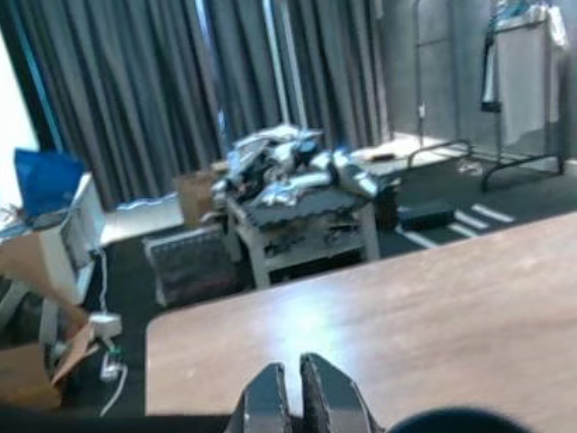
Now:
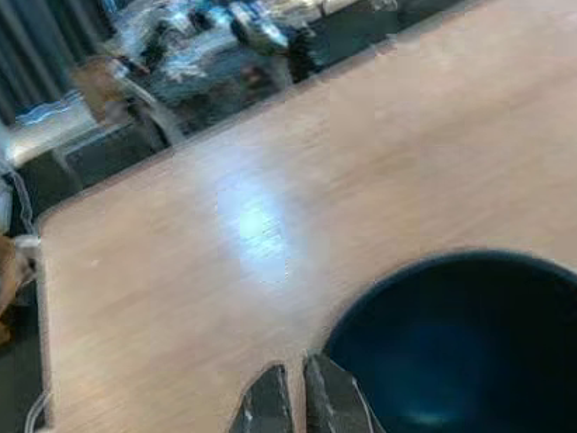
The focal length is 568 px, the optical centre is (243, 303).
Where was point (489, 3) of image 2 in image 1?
[575, 213]
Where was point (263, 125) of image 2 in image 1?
[356, 281]
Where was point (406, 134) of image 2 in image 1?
[485, 321]
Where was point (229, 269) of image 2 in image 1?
hidden
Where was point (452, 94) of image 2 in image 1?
[531, 294]
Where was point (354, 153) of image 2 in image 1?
[436, 328]
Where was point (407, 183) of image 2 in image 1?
[482, 367]
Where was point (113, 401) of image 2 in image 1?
out of view
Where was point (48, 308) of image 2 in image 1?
[146, 403]
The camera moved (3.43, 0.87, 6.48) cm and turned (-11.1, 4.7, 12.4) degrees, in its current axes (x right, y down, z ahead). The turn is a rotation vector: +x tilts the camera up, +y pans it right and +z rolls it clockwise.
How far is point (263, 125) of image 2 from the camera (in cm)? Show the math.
Match in image 1: (356, 281)
Lens distortion: small
Corrected for the turn = (356, 281) rotated by (11.1, -4.7, -12.4) degrees = (292, 151)
Disparity in x = 292 - 263 = 29 px
Pixels from centre = 292 - 243 = 49 px
Depth = (focal length * move right - pixels from centre * move ahead) / disparity = (568 * 3.43 - 49 * 6.48) / 29 = (1948.24 - 317.52) / 29 = 1630.72 / 29 = 56.2 cm
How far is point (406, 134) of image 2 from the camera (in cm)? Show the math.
Match in image 1: (485, 321)
Lens distortion: small
Corrected for the turn = (485, 321) rotated by (11.1, -4.7, -12.4) degrees = (423, 165)
Disparity in y = 165 - 134 = 31 px
Pixels from centre = 165 - 303 = -138 px
Depth = (focal length * move down - pixels from centre * move ahead) / disparity = (568 * 0.87 - (-138) * 6.48) / 31 = (494.16 - (-894.24)) / 31 = 1388.4 / 31 = 44.8 cm
